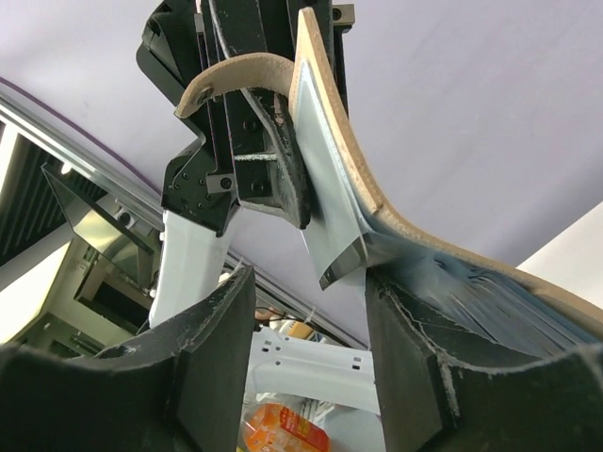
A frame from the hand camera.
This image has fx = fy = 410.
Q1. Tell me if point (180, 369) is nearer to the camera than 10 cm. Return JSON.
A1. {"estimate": true}

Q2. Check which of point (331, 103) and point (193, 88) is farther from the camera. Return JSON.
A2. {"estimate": "point (193, 88)"}

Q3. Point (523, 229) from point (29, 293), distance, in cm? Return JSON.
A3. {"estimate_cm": 489.9}

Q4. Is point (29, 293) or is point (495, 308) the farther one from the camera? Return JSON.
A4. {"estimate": "point (29, 293)"}

